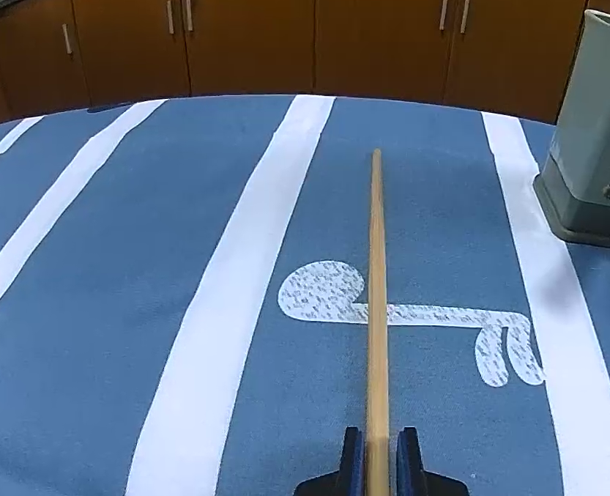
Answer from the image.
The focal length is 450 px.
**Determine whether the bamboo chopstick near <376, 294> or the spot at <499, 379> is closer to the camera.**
The spot at <499, 379>.

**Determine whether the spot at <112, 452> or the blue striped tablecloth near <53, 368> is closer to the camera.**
The spot at <112, 452>.

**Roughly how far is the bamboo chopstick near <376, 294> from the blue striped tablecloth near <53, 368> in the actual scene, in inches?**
5.0 inches.

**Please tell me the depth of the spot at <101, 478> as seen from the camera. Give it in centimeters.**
11.7 centimeters.

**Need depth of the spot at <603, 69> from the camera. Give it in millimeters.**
151 millimeters.

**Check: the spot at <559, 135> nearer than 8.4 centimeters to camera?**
No.

